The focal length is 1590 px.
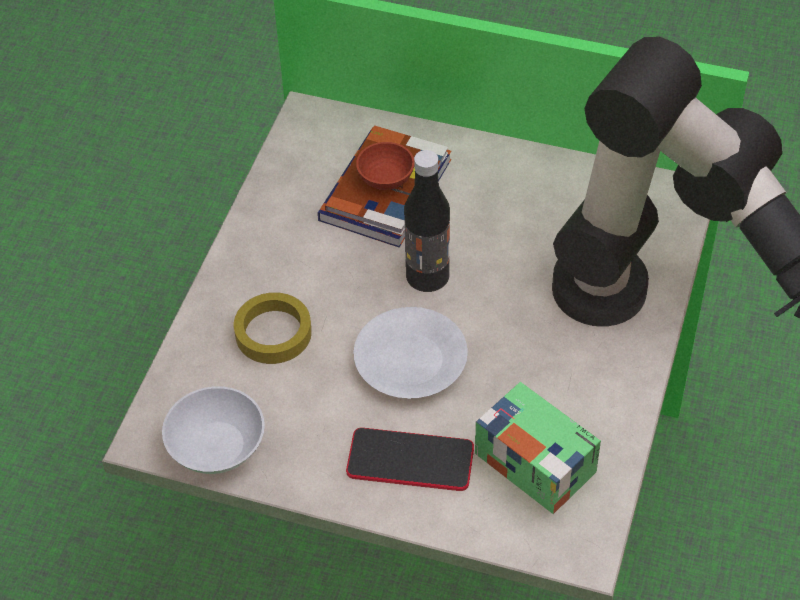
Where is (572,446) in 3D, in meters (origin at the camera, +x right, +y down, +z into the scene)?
(0.208, 0.177, 1.923)

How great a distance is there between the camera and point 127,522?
264.9cm

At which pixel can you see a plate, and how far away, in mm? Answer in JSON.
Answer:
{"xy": [410, 352], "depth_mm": 2102}

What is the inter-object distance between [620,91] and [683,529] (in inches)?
41.17

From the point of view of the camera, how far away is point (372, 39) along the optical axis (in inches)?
90.00

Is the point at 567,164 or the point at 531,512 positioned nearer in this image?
the point at 531,512

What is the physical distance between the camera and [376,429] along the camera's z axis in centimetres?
202.2

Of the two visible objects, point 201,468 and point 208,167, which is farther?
point 208,167

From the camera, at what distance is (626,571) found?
2.572m

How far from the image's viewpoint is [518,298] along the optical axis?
216.1cm

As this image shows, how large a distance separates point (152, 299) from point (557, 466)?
124.1cm

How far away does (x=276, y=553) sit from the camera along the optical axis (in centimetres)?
260.6

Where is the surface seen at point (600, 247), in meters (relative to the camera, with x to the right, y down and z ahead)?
(0.253, -0.066, 2.011)

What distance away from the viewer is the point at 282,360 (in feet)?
6.882

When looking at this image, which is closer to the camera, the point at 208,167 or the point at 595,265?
the point at 595,265

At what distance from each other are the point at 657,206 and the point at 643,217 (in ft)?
0.722

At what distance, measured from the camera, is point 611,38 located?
3.362 metres

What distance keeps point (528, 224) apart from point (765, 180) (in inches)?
15.95

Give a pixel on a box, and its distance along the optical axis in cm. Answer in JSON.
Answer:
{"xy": [536, 447], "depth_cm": 192.3}
